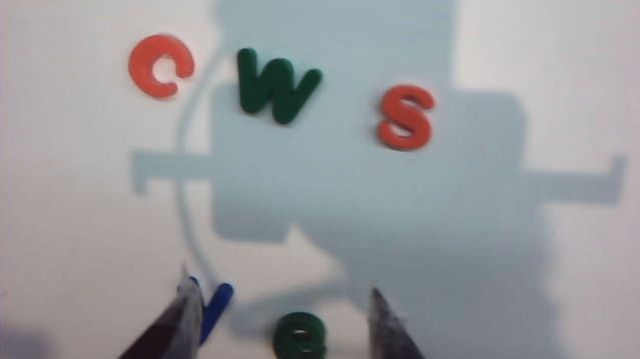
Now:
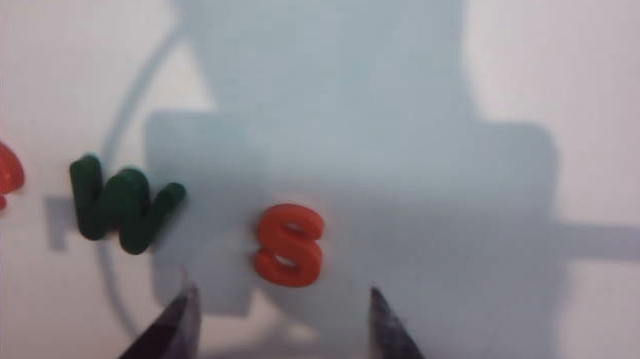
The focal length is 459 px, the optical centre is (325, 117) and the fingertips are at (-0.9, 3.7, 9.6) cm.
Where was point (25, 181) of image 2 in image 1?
[195, 70]
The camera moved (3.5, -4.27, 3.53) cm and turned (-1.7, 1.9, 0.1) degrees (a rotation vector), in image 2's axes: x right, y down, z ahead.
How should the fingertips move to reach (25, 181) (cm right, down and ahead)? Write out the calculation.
Same point in image 1: (195, 70)
Lens distortion: small
Corrected for the turn = (195, 70) rotated by (1.7, -1.9, -0.1) degrees = (178, 56)
Parallax in x = 178 - 25 = 153 px
Pixels from centre = 178 - 325 = -147 px
Depth = (focal length · move right - pixels from centre · move ahead) / parallax = (459 · 3.5 - (-147) · 3.53) / 153 = (1606.5 - (-518.91)) / 153 = 2125.41 / 153 = 13.9 cm
Right of the camera = (x - centre x) · depth / focal length = (25 - 325) · 13.9 / 459 = -9.1 cm
Down from the camera = (y - centre y) · depth / focal length = (181 - 117) · 13.9 / 459 = 1.9 cm
Offset = (right, down, depth) - fingertips = (-9.1, 1.9, 13.9) - (-0.9, 3.7, 9.6) = (-8.2, -1.8, 4.3) cm
Would the fingertips close on that exact spot? no
